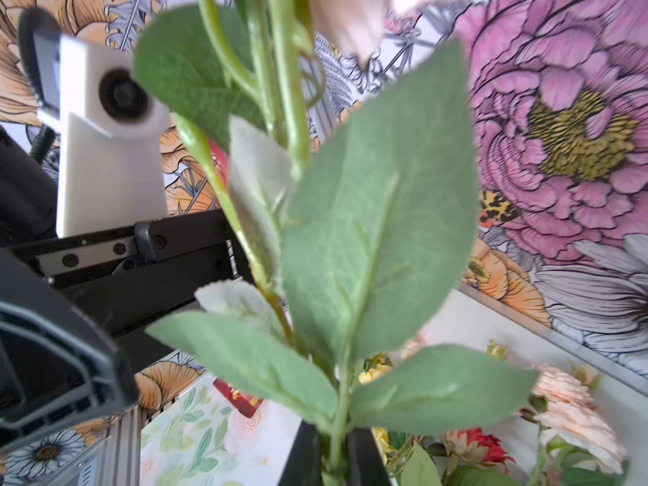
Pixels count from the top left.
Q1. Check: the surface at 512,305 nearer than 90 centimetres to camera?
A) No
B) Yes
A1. B

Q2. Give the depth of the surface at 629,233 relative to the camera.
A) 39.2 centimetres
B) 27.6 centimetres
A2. B

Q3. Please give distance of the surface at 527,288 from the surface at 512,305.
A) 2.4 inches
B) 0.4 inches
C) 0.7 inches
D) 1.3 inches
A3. A

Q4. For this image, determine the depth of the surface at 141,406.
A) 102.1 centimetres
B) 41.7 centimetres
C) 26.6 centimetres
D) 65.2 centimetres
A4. D

